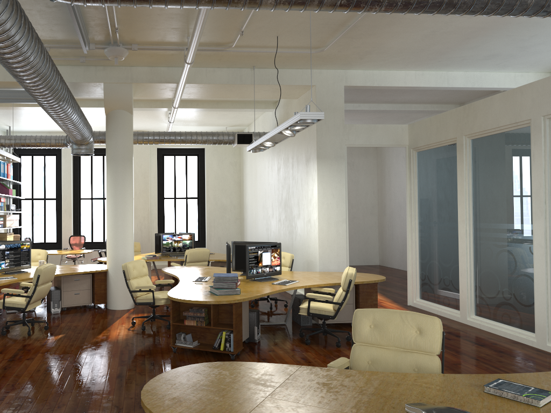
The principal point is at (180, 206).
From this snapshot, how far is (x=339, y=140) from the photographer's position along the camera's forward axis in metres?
8.91

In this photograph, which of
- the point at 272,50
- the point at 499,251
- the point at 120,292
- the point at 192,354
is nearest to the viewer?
the point at 192,354

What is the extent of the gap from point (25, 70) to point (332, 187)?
592 centimetres

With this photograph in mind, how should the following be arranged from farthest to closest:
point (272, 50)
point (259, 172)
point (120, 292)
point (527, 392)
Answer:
point (259, 172) → point (120, 292) → point (272, 50) → point (527, 392)

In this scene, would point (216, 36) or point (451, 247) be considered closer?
point (216, 36)

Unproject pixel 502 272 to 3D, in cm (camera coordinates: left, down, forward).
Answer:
(-458, 94, 678)

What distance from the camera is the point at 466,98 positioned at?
1125cm

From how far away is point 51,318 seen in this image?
8113mm

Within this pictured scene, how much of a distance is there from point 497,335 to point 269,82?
542 cm

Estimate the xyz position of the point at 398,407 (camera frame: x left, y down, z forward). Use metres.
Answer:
(-1.12, 1.04, 2.46)

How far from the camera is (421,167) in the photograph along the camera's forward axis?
8.74 meters

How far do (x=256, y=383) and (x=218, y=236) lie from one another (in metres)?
12.9

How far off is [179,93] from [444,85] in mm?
5050

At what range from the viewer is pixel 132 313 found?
8.45 metres

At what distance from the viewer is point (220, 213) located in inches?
618

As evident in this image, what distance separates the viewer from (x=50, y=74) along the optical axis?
585cm

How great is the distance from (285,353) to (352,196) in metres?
11.3

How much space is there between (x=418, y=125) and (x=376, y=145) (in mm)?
770

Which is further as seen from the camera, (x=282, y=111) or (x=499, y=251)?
(x=282, y=111)

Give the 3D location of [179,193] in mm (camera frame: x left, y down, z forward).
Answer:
(9, -623, 23523)

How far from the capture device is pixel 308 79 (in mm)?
8886

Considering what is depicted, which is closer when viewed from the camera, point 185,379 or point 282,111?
point 185,379

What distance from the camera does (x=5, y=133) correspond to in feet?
49.9
